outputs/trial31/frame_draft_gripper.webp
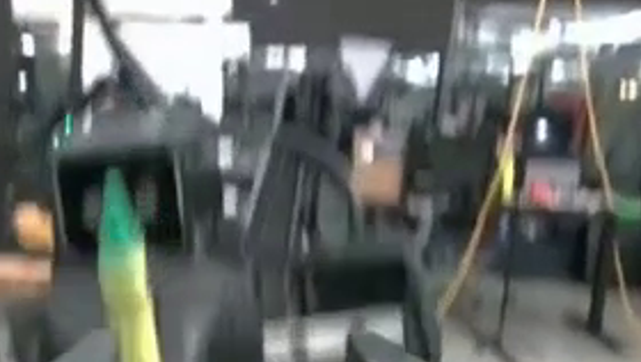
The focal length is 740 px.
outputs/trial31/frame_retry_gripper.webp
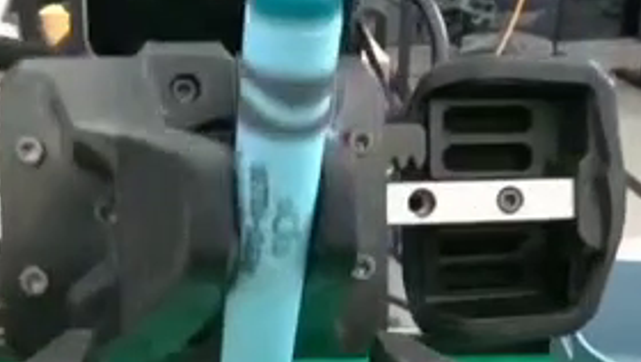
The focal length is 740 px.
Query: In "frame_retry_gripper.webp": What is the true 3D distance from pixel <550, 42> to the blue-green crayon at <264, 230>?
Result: Taking depth into account, pixel <550, 42> and the blue-green crayon at <264, 230> are 491 centimeters apart.
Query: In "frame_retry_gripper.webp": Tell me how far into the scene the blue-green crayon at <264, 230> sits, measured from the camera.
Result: The picture puts the blue-green crayon at <264, 230> at a depth of 8 centimeters.
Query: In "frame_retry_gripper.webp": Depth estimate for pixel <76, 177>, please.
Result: The range from the camera to pixel <76, 177> is 13 centimeters.
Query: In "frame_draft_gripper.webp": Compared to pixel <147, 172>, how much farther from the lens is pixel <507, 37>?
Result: The additional distance from the camera to pixel <507, 37>, beyond pixel <147, 172>, is 402 centimeters.
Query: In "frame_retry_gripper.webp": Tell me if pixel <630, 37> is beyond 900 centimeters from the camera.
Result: Nope.
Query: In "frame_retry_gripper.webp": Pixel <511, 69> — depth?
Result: Pixel <511, 69> sits 17 centimeters from the camera.
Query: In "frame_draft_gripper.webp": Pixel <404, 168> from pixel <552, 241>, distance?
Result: The real-world distance between pixel <404, 168> and pixel <552, 241> is approximately 109 centimeters.
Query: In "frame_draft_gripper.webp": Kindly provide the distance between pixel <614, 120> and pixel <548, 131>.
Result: The real-world distance between pixel <614, 120> and pixel <548, 131> is approximately 37 centimeters.
